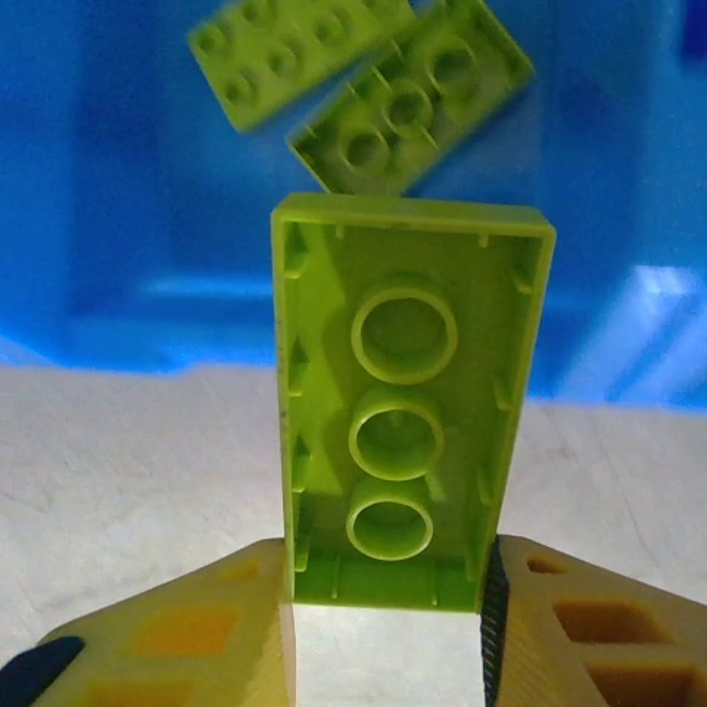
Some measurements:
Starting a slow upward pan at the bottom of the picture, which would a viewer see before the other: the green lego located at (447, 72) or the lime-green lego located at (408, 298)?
the lime-green lego
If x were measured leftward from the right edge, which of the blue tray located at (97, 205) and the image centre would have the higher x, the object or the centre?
the object
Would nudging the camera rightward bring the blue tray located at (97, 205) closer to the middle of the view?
no
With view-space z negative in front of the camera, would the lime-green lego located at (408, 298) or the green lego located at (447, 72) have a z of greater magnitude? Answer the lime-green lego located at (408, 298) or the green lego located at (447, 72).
the green lego
